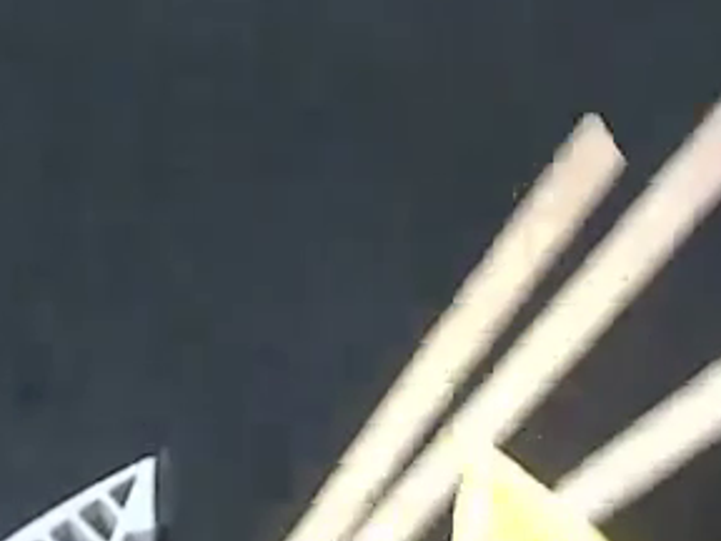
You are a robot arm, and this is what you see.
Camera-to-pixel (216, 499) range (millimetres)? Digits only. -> 242
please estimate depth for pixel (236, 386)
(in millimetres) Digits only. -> 250
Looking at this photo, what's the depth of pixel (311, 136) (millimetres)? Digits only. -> 269
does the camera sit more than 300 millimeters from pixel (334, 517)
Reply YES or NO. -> NO.
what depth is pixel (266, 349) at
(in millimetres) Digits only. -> 253
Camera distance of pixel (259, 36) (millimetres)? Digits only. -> 276
